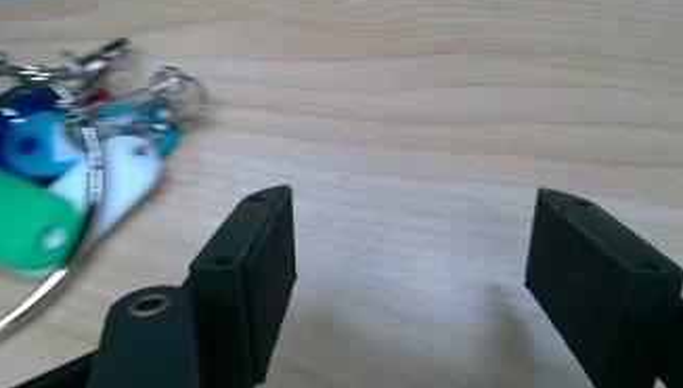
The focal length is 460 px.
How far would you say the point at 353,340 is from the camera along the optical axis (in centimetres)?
11.1

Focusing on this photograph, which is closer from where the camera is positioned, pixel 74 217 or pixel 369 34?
pixel 74 217

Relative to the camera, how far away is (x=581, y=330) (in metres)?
0.075

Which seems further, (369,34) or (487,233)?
(369,34)

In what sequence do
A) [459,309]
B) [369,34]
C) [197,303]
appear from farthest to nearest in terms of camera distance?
[369,34]
[459,309]
[197,303]

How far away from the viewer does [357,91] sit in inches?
6.12

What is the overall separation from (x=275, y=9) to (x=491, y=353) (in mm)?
148

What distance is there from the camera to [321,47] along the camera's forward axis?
6.63 inches

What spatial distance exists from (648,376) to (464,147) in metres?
0.085

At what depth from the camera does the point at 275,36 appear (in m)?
0.173

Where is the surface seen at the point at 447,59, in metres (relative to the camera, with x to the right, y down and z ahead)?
(0.038, -0.047, 0.160)

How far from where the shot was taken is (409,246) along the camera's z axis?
0.405 feet

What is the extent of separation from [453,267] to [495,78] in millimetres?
72

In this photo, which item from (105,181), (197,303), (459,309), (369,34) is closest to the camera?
(197,303)

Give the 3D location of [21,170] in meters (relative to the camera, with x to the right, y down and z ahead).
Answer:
(-0.092, -0.007, 0.137)

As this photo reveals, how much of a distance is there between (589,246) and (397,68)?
0.340 ft

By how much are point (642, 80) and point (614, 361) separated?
119 mm

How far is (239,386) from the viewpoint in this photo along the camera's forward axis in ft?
0.234

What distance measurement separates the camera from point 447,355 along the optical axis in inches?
4.22

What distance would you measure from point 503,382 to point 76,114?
0.141 metres

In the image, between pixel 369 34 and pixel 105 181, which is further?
pixel 369 34

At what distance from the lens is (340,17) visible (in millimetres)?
176

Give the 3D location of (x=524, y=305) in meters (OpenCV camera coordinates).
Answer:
(0.047, 0.028, 0.112)
